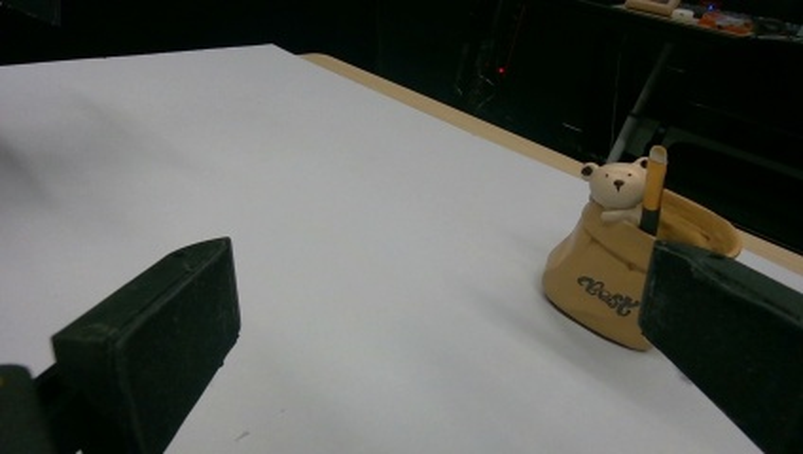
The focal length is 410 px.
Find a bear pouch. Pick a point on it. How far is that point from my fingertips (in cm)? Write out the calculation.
Where the fingertips would meet: at (433, 250), depth ≈ 11.2 cm
Bear pouch: at (597, 261), depth ≈ 23.2 cm
Forward = object depth - fingertip depth = 23.2 - 11.2 = 12.0 cm
Right of the fingertips ≈ 10.2 cm
Down from the fingertips ≈ 1.4 cm
Total distance = sqrt(forward^2 + right^2 + down^2) = sqrt(12.0^2 + 10.2^2 + 1.4^2) = 15.8 cm
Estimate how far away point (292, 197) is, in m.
0.329
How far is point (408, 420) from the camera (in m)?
0.194
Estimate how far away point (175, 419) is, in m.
0.065
